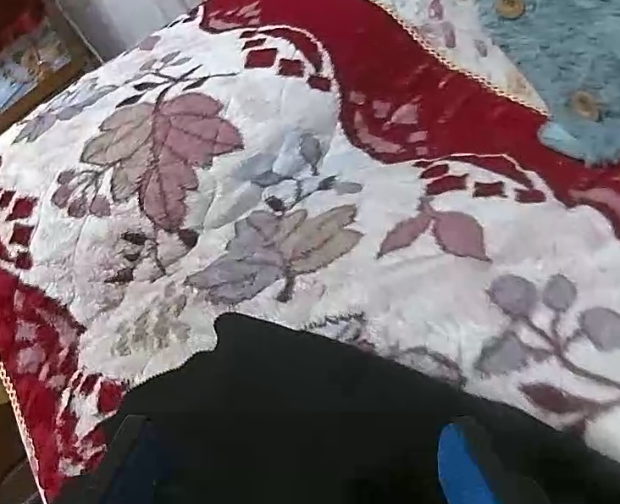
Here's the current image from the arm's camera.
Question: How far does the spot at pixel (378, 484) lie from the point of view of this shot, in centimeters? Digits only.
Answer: 15.2

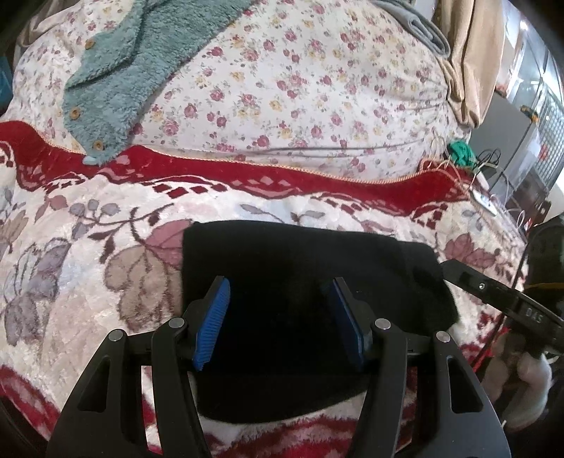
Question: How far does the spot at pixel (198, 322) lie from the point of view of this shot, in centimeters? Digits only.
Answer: 7.8

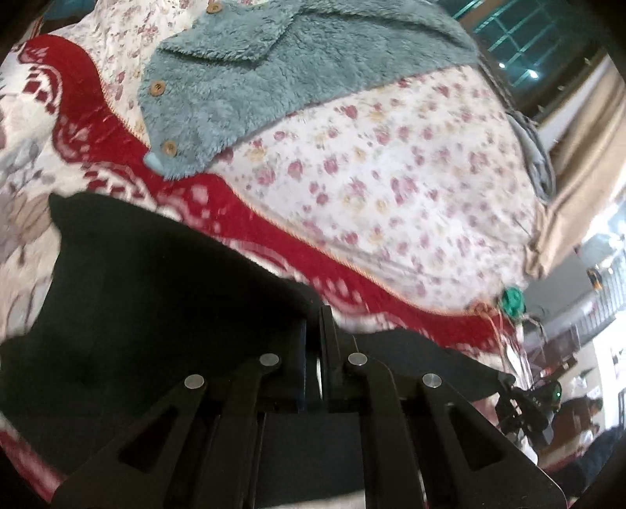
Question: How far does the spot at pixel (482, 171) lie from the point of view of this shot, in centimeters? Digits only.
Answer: 44.6

